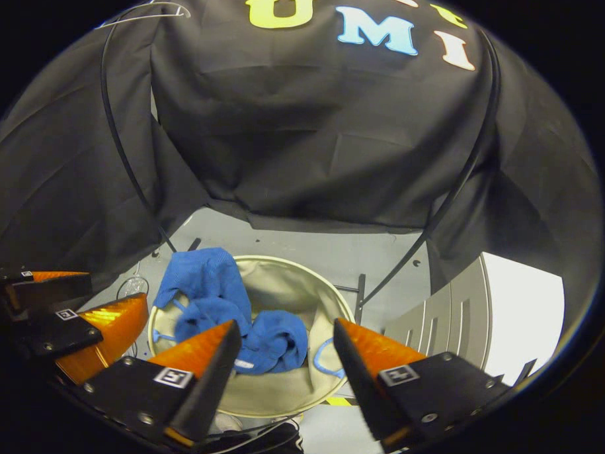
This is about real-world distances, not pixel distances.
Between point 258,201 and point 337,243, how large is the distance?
19.46 inches

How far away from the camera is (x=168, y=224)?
1.000 metres

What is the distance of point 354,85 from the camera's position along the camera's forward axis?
655 mm

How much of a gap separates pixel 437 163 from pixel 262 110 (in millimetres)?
862

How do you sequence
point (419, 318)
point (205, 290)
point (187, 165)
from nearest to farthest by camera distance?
point (205, 290) → point (419, 318) → point (187, 165)

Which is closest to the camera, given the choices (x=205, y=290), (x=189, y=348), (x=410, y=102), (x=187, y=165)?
(x=189, y=348)

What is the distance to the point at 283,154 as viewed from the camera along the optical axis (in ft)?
2.990

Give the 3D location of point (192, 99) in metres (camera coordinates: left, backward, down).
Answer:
(0.481, -0.690, -0.659)

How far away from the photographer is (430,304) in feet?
1.616

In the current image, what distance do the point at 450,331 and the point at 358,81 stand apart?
97.7 cm

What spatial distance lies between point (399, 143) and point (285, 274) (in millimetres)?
767

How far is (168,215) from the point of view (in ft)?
3.260

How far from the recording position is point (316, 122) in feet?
2.597

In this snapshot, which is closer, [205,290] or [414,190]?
[205,290]

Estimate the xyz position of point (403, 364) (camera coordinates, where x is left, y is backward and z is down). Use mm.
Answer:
(-52, -75, 76)

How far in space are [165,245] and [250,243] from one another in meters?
0.479

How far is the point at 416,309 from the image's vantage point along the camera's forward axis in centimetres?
57.0

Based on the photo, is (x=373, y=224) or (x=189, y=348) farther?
(x=373, y=224)

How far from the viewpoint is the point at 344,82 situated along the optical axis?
65.1cm

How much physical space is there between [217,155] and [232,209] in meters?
0.375

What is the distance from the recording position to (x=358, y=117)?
2.478 ft

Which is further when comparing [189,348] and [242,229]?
[242,229]

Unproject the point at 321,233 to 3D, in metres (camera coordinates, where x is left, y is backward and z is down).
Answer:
(-0.103, -1.161, 0.043)
